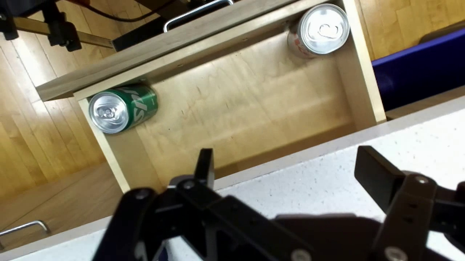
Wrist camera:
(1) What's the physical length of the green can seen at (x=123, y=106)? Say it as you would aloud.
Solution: Ten centimetres
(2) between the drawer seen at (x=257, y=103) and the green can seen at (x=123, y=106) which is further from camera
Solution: The drawer
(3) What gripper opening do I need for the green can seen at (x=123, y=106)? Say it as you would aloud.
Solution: Five centimetres
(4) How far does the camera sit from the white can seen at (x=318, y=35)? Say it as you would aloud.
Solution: Thirty centimetres
